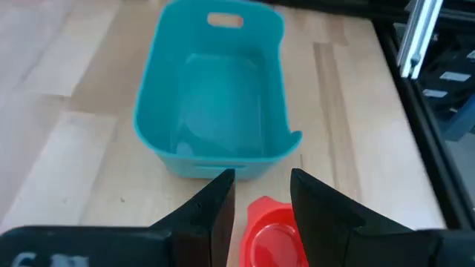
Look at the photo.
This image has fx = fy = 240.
(1) tell me up or down in the wrist image to point at the empty teal basket at <211, 96>
Answer in a sentence.
Solution: Shift up, then it points at the empty teal basket at <211, 96>.
(2) What is the remaining forward travel for the fingers to reach the empty teal basket at <211, 96>? Tell me briefly.
Solution: Roughly 13.8 cm.
(3) Is the empty teal basket at <211, 96> further left than the gripper is? Yes or no?
Solution: yes
